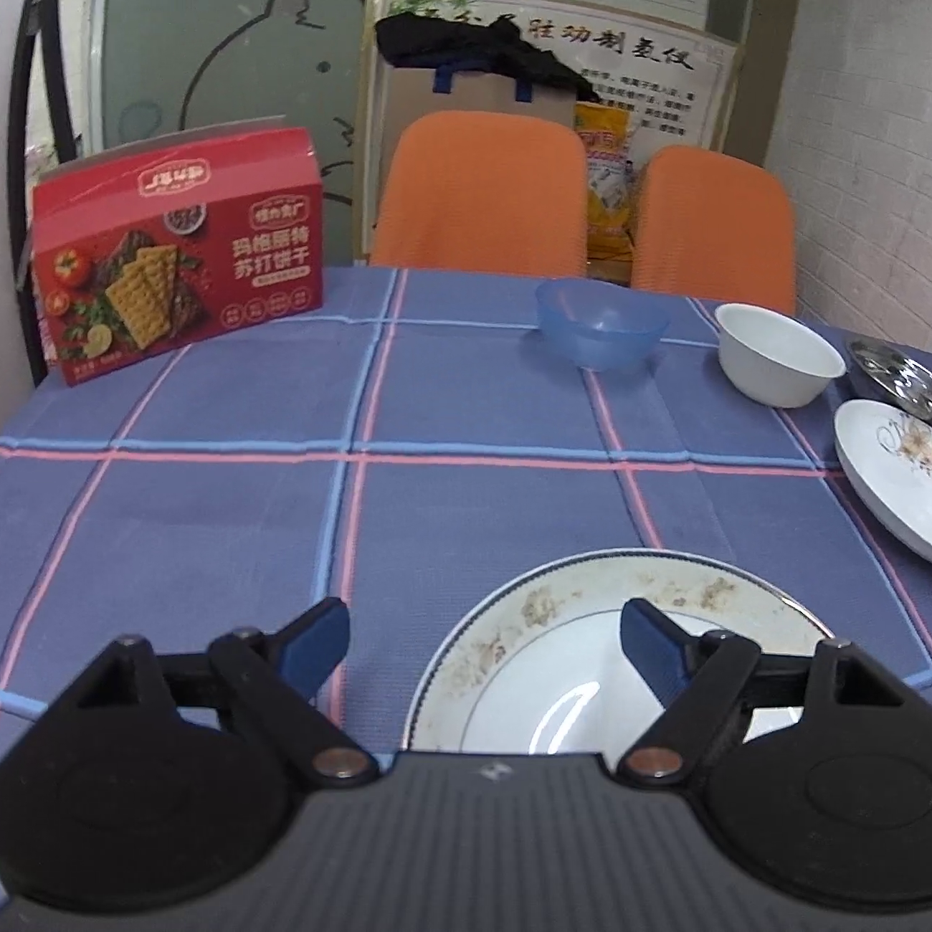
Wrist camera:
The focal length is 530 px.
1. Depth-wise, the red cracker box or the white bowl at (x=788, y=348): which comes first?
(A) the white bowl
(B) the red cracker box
B
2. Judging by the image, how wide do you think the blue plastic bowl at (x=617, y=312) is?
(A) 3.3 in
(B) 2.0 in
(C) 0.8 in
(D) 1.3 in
A
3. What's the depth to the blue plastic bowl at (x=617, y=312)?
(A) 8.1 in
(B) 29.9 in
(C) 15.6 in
C
